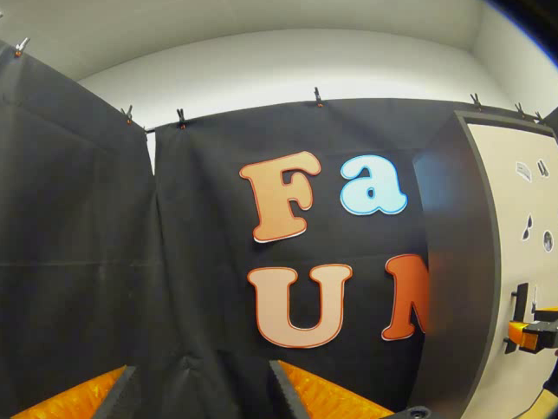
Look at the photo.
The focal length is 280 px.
**Question:** Judge whether pixel column 202, row 416 lies more than 30 centimetres away from the camera.
**Answer:** Yes.

**Question:** Check whether the distance from the camera to pixel column 152, row 38 exceeds 300 centimetres.
**Answer:** No.

**Question:** pixel column 157, row 70 vs pixel column 210, row 216, which is further away
**Answer:** Pixel column 157, row 70.

